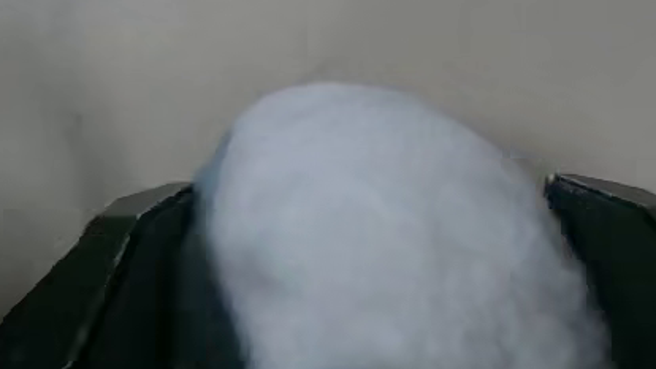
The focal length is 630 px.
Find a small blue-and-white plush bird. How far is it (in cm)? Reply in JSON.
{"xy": [390, 323], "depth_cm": 6.8}
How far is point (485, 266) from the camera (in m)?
0.074
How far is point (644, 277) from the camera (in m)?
0.073
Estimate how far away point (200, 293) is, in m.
0.082
